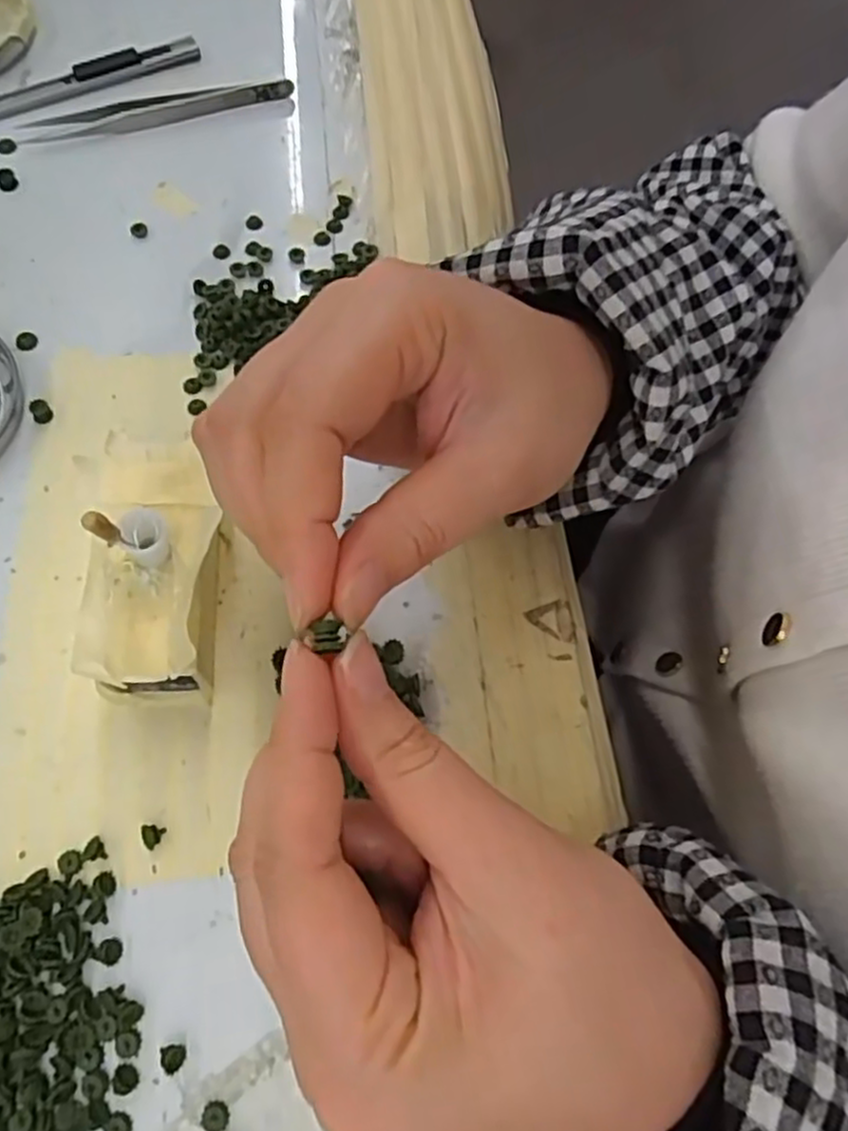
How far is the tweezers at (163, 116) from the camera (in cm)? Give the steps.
Edge pixels: (7, 139), (294, 88)
Real span parallel to the image plane ≈ 13.6 cm
Apparent span = sqrt((294 - 7)^2 + (139 - 88)^2) = 291 px
Focal length ≈ 750 px
Distance from the camera = focal length * real span / apparent span = 750 * 13.6 / 291 = 35.1 cm
